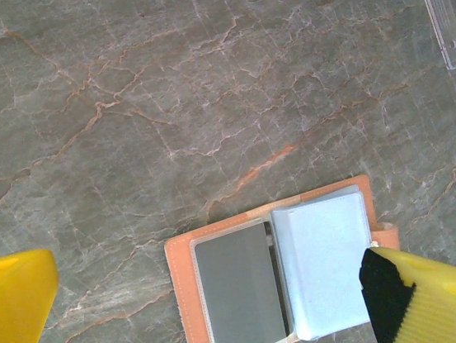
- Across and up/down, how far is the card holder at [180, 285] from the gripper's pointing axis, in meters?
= left: 0.016, down: 0.096
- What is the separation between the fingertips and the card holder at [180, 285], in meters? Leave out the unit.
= 0.123
